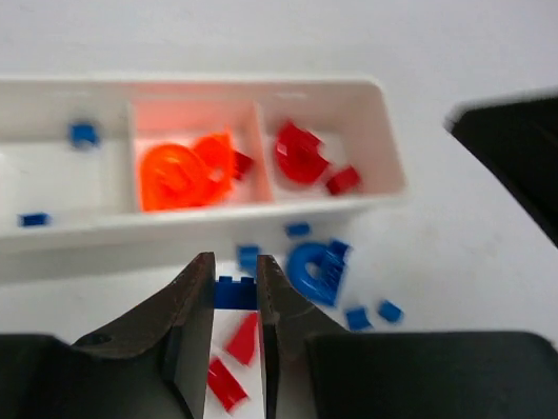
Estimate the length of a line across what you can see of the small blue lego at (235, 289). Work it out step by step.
Physical size ≈ 1.0 cm
Edges: (235, 280), (235, 308)
Size in the image = 308 − 280 = 28 px
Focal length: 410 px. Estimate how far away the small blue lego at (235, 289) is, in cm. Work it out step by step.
Depth = focal length × physical size / size in the image = 410 × 1.0 / 28 = 14.6 cm
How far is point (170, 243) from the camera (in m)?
0.28
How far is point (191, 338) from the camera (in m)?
0.09
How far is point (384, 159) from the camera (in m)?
0.31
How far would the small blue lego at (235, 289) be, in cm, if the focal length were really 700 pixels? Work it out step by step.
Depth = focal length × physical size / size in the image = 700 × 1.0 / 28 = 25.0 cm
